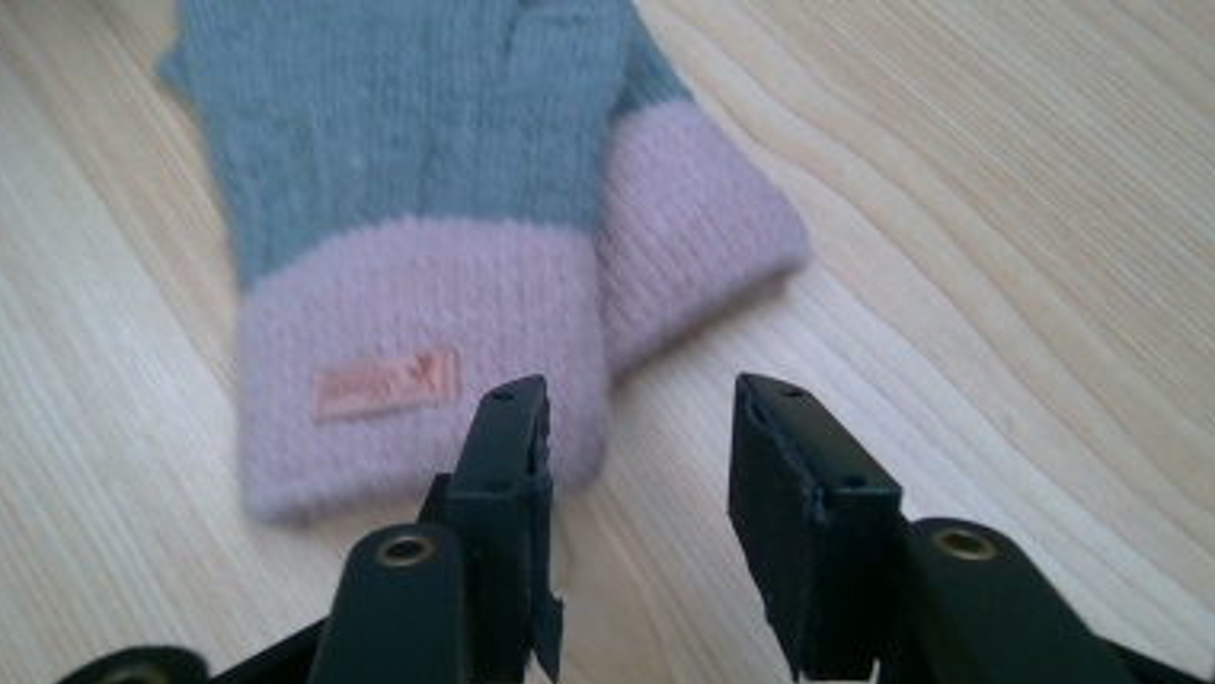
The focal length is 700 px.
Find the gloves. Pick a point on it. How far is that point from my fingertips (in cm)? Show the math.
Where the fingertips would meet: pixel (635, 423), depth ≈ 11.2 cm
Gloves: pixel (417, 193), depth ≈ 15.3 cm
Ahead = object depth − fingertip depth = 15.3 − 11.2 = 4.1 cm
Right of the fingertips ≈ -4.5 cm
Down from the fingertips ≈ -4.8 cm
Total distance = √(ahead² + right² + down²) = √(4.1² + (-4.5)² + (-4.8)²) = 7.8 cm
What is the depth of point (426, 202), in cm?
15.2
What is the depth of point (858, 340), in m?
0.168
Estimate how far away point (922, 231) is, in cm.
17.8
